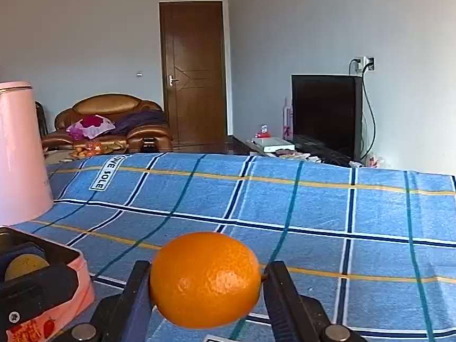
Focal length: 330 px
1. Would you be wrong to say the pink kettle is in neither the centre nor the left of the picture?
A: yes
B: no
A: yes
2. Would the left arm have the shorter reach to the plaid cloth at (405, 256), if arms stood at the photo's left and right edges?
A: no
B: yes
A: no
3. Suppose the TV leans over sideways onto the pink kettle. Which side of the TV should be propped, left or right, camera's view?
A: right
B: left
B: left
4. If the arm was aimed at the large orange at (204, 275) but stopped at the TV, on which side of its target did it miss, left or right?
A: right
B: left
A: right
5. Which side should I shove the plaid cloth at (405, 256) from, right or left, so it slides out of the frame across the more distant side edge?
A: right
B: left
A: right
